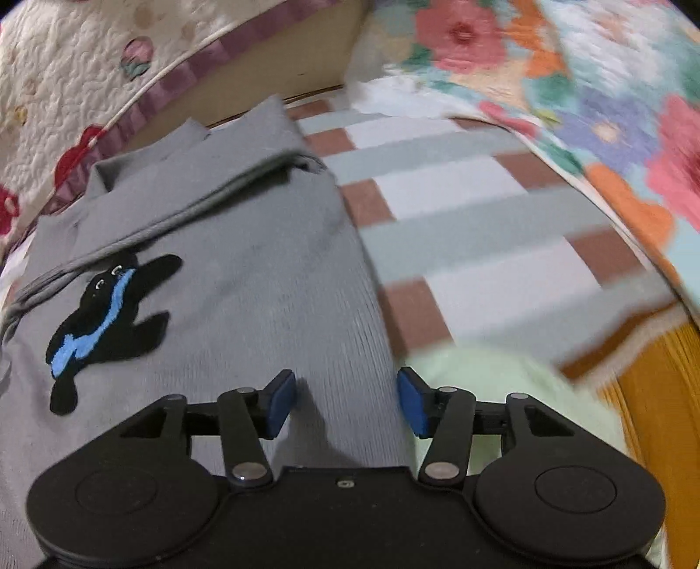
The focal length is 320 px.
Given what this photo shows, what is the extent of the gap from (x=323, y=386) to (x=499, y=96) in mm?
485

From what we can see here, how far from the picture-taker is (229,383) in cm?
18.8

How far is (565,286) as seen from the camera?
192 mm

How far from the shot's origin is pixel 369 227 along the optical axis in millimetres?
255

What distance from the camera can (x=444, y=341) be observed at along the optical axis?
0.616 ft

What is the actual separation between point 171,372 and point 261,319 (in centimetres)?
7.5

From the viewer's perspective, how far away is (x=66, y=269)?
0.297m

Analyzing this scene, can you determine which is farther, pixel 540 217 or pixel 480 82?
pixel 480 82

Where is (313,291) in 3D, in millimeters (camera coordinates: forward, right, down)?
(216, -20, -8)

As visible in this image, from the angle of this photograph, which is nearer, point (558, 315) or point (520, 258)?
point (558, 315)

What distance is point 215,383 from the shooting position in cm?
19.0

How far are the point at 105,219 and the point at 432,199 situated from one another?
0.392 metres

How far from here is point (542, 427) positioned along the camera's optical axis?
0.075 meters

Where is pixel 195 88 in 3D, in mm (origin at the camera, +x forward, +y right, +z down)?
(417, -247, -357)

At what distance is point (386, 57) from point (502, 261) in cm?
43.2

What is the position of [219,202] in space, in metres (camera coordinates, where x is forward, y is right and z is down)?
(0.303, -0.125, -0.101)

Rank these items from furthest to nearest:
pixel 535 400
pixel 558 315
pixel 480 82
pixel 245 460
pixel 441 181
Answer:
pixel 480 82
pixel 441 181
pixel 558 315
pixel 535 400
pixel 245 460

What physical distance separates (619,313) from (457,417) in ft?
0.624

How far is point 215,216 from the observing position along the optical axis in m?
0.293

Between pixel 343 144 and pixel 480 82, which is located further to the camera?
pixel 480 82

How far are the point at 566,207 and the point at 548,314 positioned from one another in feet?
0.410

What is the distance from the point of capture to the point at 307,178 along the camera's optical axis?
297 millimetres

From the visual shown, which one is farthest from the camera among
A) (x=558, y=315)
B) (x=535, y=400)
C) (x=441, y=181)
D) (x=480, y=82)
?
(x=480, y=82)
